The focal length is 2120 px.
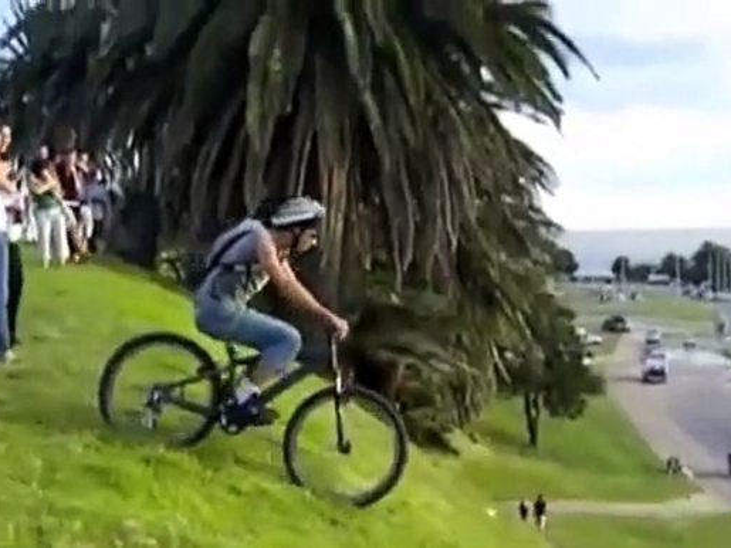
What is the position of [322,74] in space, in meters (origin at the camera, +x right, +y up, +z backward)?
(-0.52, 2.45, -26.09)

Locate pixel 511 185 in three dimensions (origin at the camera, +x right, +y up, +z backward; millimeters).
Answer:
(2079, 1262, -30195)

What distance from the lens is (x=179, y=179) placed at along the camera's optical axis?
2856 centimetres

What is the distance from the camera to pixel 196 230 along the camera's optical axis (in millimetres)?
28530

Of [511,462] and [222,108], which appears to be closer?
[222,108]

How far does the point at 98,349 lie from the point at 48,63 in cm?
1664

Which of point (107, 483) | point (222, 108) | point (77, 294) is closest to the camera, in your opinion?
point (107, 483)

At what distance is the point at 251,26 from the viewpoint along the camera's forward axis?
87.2 ft

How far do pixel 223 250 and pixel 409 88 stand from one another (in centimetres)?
1346

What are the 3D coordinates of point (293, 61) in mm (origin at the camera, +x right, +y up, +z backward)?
(-884, 2591, -25950)

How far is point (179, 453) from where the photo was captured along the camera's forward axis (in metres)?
13.0

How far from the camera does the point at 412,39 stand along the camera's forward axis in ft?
87.0

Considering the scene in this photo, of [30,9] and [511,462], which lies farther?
[511,462]

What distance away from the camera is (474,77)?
89.7 ft

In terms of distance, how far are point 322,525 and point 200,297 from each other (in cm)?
156

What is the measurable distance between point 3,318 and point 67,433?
9.63ft

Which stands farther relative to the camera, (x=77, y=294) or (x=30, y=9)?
(x=30, y=9)

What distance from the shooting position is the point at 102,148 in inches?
1186

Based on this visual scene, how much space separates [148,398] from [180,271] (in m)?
21.1

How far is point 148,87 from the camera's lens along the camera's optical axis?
93.8 feet

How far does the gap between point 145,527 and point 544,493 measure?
38558mm

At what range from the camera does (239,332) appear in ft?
41.7

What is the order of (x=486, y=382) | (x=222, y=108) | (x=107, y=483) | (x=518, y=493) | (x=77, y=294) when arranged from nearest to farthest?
(x=107, y=483) < (x=77, y=294) < (x=222, y=108) < (x=486, y=382) < (x=518, y=493)
